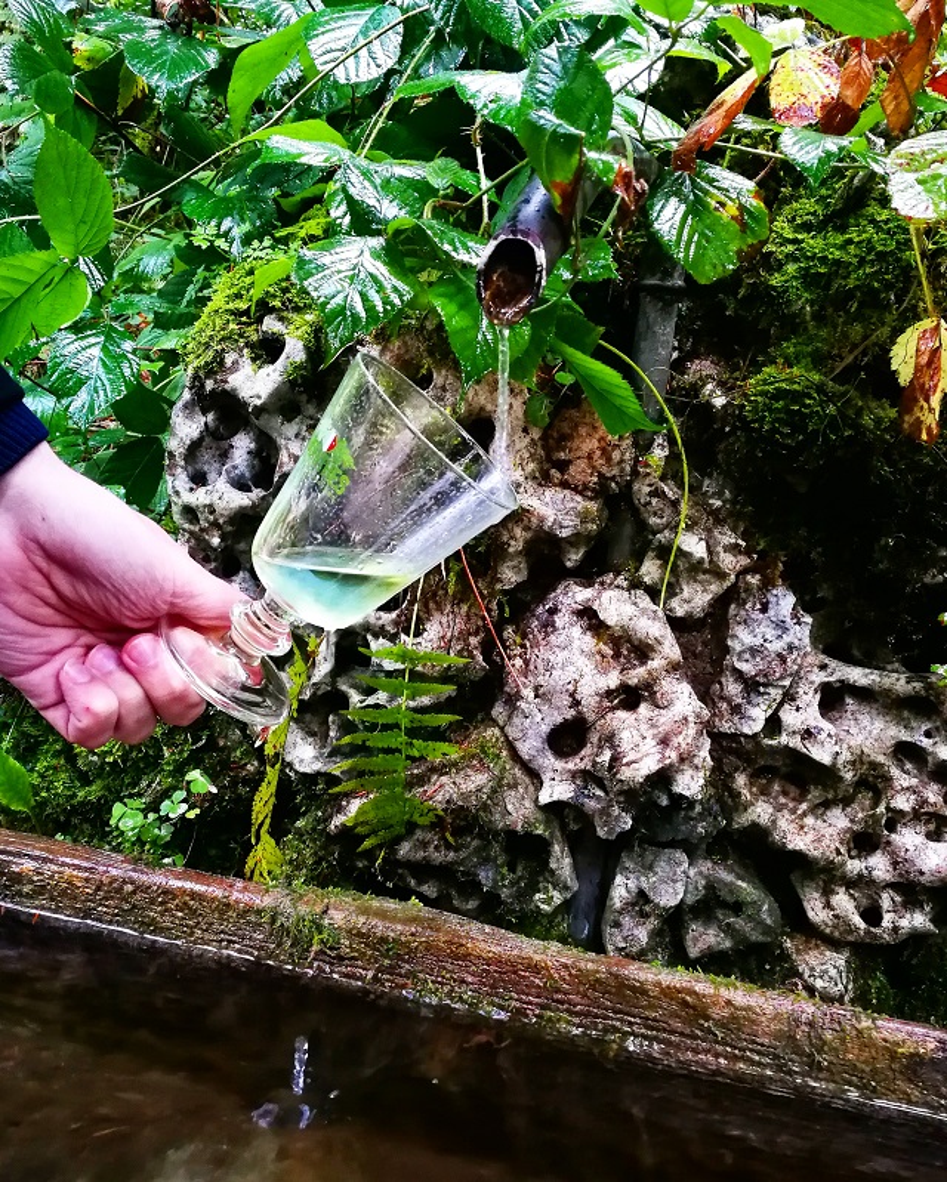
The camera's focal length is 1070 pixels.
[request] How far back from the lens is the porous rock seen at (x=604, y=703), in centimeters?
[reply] About 60.4 cm.
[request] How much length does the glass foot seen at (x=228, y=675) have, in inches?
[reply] About 2.5 in.
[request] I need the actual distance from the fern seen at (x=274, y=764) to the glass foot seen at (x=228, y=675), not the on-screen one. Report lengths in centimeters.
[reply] About 20.3 cm.
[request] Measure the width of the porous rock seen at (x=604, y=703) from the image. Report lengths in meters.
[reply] About 0.142 m.
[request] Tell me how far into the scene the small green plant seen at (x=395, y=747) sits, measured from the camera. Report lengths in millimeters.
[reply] About 589 mm.
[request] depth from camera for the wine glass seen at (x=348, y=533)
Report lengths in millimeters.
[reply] About 402 mm.
